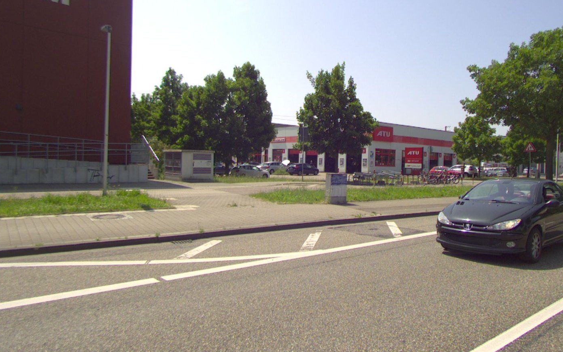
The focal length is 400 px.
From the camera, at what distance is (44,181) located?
19.0m

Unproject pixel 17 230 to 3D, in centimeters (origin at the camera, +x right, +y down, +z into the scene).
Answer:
(-536, 107, 841)

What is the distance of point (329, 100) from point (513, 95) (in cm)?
1278

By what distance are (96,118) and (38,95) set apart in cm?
296

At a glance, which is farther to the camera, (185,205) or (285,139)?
(285,139)

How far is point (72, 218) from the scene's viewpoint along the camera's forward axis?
31.8ft

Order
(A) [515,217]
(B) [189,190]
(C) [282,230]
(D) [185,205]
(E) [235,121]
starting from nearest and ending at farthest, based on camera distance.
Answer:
(A) [515,217] → (C) [282,230] → (D) [185,205] → (B) [189,190] → (E) [235,121]

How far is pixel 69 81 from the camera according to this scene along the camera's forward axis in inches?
878

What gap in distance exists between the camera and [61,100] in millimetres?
22160

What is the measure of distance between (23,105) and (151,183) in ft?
25.2

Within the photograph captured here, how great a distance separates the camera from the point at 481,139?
4147 cm

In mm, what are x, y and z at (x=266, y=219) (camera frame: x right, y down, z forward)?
(-401, 1110, 10689)

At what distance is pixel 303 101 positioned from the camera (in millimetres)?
29967

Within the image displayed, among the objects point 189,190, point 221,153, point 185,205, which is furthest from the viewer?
point 221,153

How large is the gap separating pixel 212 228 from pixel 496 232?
232 inches

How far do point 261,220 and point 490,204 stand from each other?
219 inches

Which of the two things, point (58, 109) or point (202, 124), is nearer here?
point (58, 109)

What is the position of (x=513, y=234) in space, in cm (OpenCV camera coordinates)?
(370, 90, 624)

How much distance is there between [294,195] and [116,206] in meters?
6.44

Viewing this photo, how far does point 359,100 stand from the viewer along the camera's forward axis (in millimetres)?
29499

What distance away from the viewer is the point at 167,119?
39745 millimetres

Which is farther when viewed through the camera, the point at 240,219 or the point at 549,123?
the point at 549,123

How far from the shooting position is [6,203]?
1124cm
